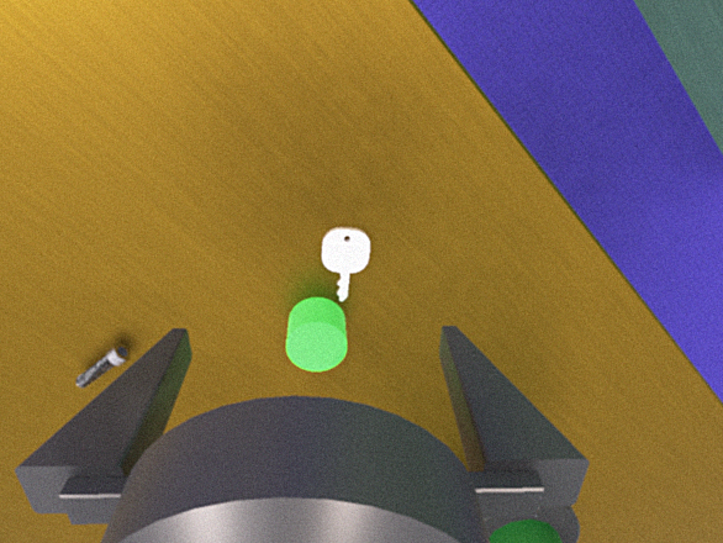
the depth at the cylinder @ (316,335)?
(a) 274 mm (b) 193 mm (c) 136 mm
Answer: a
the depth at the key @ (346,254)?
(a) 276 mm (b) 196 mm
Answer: a
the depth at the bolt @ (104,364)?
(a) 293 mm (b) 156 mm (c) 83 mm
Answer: a
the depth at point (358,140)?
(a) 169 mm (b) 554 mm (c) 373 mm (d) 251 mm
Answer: d
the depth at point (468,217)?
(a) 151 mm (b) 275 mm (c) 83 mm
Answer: b
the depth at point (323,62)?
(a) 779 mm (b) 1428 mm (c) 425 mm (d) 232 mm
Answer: d
